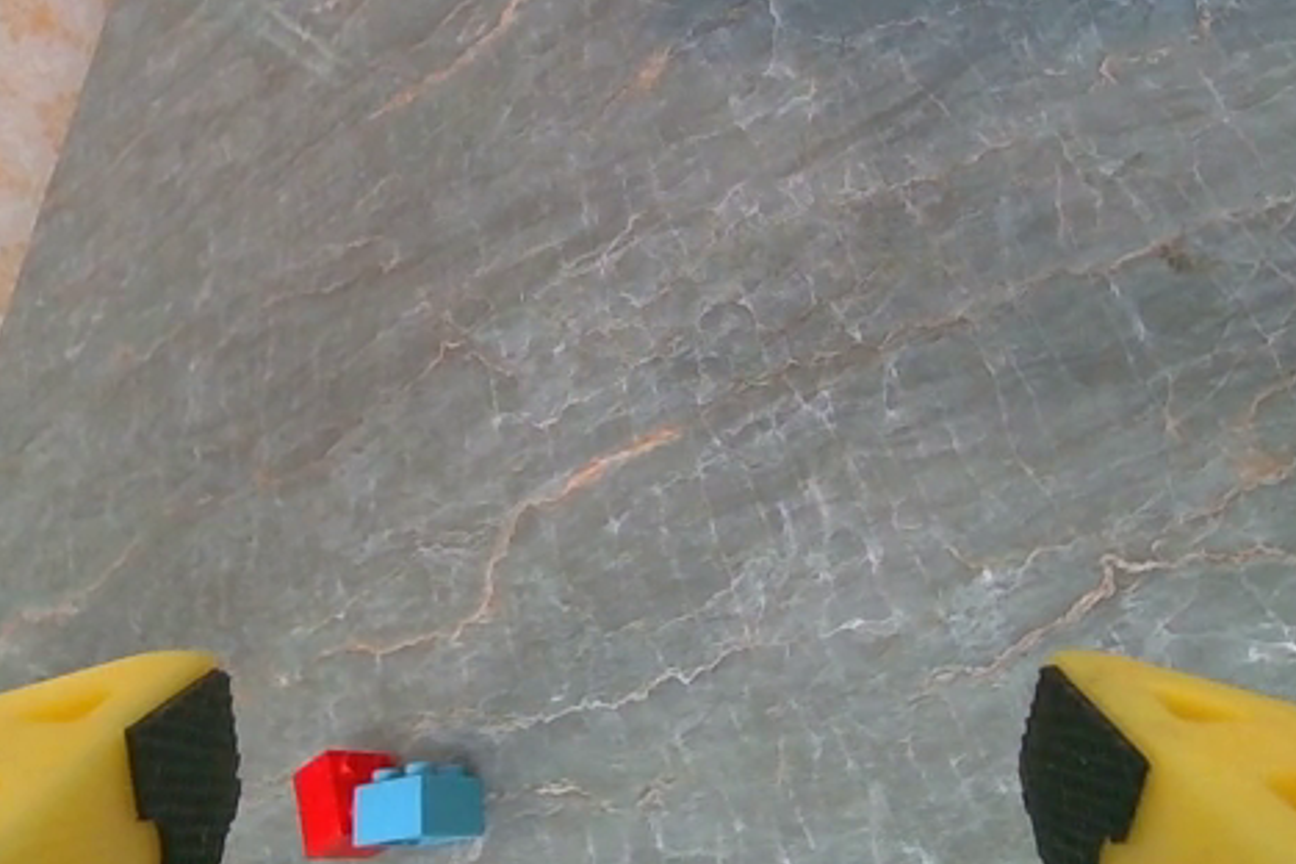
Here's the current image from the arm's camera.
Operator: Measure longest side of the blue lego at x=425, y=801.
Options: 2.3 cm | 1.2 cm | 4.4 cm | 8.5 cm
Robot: 4.4 cm
